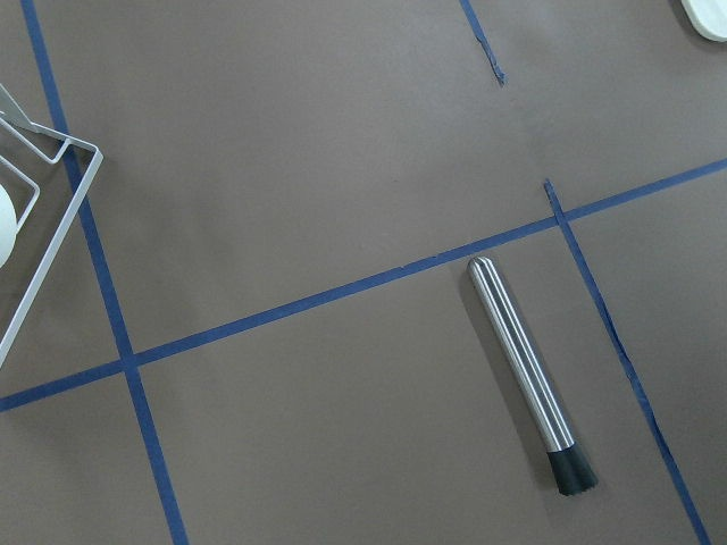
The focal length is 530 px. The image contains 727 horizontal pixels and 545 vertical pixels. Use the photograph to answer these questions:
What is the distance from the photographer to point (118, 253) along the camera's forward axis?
1.390ft

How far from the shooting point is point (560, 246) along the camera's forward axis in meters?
0.497

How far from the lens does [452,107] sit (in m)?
0.511

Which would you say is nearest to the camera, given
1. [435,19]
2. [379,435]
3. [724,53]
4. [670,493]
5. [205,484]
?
[205,484]

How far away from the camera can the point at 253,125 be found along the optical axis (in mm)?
470

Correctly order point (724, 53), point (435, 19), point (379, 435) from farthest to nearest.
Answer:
point (724, 53)
point (435, 19)
point (379, 435)

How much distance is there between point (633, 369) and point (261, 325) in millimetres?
336

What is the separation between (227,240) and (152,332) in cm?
9.4

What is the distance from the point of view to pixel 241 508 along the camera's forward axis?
39.7cm

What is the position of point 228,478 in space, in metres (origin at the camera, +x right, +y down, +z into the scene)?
(-0.102, 0.154, 0.401)

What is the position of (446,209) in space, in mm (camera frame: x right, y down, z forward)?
(76, -61, 485)

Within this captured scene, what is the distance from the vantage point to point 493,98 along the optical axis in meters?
0.522

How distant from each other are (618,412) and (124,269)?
0.439 metres

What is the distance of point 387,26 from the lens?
0.519 m

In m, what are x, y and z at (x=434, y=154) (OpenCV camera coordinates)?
(0.066, -0.113, 0.495)

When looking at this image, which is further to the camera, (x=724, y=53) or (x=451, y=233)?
(x=724, y=53)

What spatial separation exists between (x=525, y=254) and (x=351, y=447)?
233 millimetres

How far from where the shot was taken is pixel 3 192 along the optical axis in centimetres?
32.8

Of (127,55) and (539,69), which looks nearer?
(127,55)

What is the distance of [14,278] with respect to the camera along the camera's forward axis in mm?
404

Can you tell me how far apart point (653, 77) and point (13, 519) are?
0.705 m

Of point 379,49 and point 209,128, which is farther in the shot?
point 379,49

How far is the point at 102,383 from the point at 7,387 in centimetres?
6.6
